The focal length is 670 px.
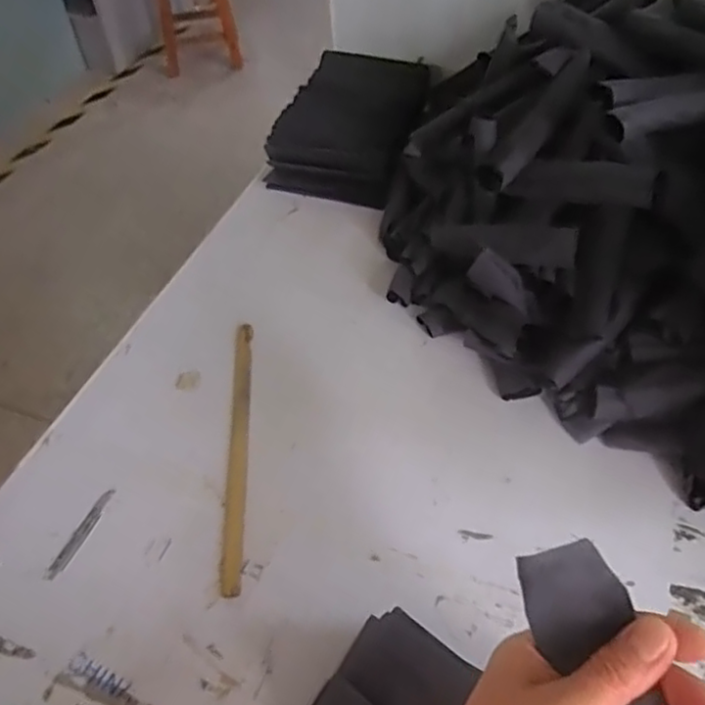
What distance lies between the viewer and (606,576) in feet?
0.978

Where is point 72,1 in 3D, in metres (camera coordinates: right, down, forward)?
(-1.011, -1.270, 2.419)

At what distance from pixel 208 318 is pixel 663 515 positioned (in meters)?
0.446

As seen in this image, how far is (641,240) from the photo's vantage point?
555 mm

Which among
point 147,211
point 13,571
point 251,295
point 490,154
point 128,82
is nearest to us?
point 13,571

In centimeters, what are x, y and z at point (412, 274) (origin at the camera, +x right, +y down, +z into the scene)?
(6.1, -7.9, 68.2)

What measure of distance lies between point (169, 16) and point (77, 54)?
38.0 cm

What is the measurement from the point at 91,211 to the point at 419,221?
166.6 centimetres

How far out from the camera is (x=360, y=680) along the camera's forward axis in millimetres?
407

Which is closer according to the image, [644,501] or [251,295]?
[644,501]

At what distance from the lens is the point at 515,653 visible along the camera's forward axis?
30.1 cm

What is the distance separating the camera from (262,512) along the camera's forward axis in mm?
530

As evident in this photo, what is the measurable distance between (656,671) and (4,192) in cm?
226.5

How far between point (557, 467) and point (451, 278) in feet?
0.684

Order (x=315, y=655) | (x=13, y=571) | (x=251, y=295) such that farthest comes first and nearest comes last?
(x=251, y=295)
(x=13, y=571)
(x=315, y=655)

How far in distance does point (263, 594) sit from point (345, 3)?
752 mm

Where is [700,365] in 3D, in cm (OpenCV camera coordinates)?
(27.8, 1.1, 53.4)

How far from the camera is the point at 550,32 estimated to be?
24.78 inches

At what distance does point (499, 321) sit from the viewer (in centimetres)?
57.6

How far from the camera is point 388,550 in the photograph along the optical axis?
0.512m

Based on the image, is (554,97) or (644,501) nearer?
(644,501)

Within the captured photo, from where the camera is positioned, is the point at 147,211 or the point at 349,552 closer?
the point at 349,552

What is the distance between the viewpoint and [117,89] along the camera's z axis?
2.500 metres
